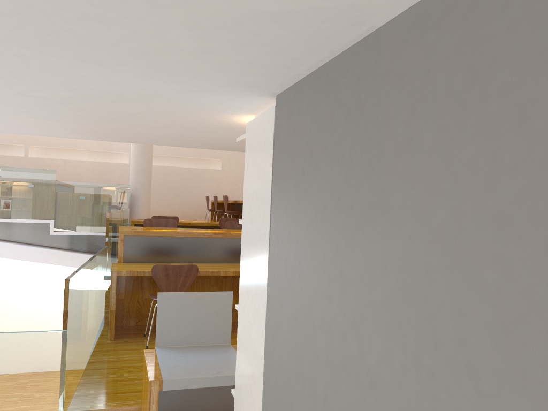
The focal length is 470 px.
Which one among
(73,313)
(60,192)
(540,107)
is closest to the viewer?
(540,107)

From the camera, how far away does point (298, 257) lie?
3.99 feet

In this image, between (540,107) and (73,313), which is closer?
(540,107)

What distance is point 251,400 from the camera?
1577 mm

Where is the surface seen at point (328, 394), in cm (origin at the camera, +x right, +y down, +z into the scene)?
(12, 40, 101)

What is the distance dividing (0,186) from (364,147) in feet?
24.0

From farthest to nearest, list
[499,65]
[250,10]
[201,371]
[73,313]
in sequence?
[73,313]
[201,371]
[250,10]
[499,65]

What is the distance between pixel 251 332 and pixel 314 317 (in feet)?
1.83

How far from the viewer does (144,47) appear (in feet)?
3.44

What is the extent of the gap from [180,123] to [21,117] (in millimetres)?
693

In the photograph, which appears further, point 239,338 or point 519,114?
point 239,338

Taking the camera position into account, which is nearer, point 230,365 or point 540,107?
point 540,107

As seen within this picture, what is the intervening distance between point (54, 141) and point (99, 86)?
33.6 feet

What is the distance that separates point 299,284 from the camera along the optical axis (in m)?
1.20

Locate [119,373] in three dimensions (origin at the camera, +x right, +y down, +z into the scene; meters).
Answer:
(-1.08, 1.17, 3.30)

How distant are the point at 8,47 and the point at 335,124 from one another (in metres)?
0.77

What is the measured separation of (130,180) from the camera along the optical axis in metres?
9.44

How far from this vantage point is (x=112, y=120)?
2038 millimetres

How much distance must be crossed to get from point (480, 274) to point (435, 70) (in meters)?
0.31

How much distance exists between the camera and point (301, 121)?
48.8 inches

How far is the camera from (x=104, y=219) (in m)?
7.47

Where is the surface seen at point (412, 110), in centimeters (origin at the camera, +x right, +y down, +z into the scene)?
(22, -15, 76)

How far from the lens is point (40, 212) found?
7.12 m
